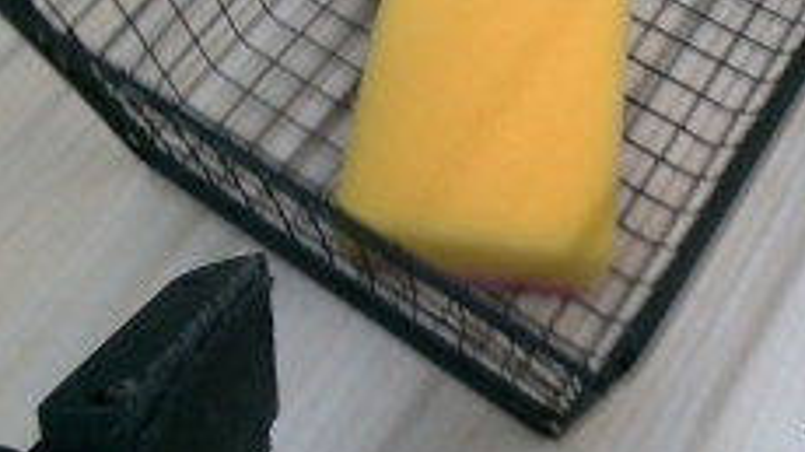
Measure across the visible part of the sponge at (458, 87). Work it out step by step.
Real size ≈ 6.8 cm
Opposite edges: (365, 74), (621, 110)
Apparent size = √((621 - 365)² + (110 - 74)²) = 259 px
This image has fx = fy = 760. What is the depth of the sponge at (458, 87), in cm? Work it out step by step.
Distance = focal length × real size / apparent size = 760 × 6.8 / 259 = 20.0 cm
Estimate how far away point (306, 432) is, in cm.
20.1
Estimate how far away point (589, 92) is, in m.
0.20
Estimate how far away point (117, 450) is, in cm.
6.3
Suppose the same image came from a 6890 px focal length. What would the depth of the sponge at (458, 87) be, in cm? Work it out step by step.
Distance = focal length × real size / apparent size = 6890 × 6.8 / 259 = 180.9 cm
